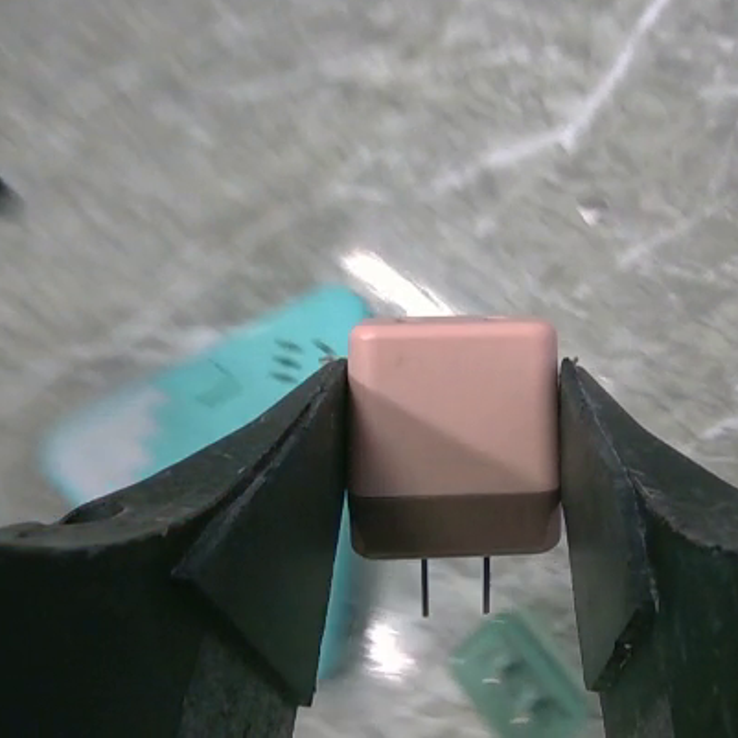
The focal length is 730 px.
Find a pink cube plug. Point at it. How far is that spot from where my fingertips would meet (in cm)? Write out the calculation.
Where the fingertips would meet: pixel (453, 382), depth ≈ 14.9 cm
Pink cube plug: pixel (453, 418), depth ≈ 13.7 cm
Forward = object depth − fingertip depth = 13.7 − 14.9 = -1.2 cm
Right of the fingertips ≈ 0.0 cm
Down from the fingertips ≈ 0.5 cm
Distance = √(forward² + right² + down²) = √((-1.2)² + 0.0² + 0.5²) = 1.3 cm
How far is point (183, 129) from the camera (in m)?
0.376
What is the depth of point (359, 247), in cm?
33.3
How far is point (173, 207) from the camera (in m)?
0.361
